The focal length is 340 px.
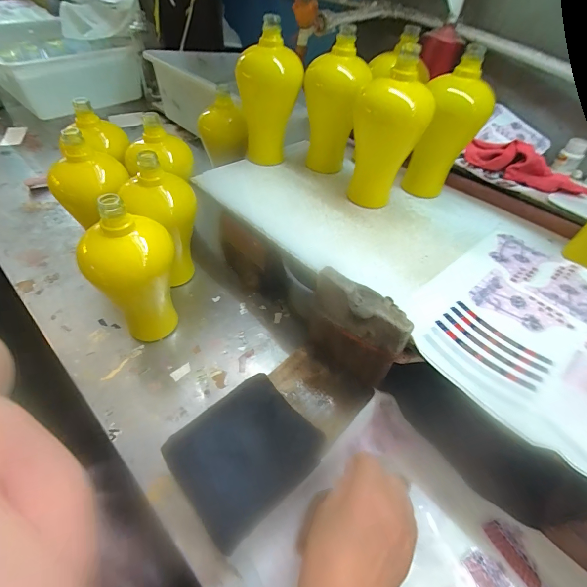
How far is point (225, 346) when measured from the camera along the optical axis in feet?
1.609

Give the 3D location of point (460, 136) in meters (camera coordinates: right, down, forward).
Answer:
(0.253, -0.240, 0.521)

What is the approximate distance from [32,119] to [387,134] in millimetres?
963

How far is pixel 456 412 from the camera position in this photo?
40.7 cm

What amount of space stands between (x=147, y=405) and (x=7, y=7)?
1.206 meters

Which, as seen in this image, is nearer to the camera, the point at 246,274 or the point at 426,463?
the point at 426,463

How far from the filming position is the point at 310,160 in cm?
62.0

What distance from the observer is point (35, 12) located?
91.2 centimetres

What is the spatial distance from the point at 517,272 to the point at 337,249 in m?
0.244

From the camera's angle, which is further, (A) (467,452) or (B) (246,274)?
(B) (246,274)

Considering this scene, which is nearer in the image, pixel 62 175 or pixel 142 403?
pixel 142 403

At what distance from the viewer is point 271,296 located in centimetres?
55.4

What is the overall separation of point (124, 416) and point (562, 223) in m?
0.698

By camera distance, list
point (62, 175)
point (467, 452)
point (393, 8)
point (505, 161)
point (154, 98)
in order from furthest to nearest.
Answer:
point (154, 98) → point (393, 8) → point (505, 161) → point (62, 175) → point (467, 452)

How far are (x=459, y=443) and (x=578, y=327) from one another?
195 mm

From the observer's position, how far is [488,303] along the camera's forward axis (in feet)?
1.373

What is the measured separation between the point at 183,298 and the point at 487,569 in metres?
0.509

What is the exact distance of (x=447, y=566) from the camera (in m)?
0.337

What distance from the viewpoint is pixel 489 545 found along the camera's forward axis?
35.6 centimetres

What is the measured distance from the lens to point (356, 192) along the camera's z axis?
550mm

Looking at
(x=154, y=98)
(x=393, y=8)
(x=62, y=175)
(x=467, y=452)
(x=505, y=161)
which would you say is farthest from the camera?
(x=154, y=98)

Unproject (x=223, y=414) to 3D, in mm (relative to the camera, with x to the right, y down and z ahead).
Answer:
(-77, 133, 366)

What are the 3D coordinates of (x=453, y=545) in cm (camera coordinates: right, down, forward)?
(16.4, 25.9, 35.0)
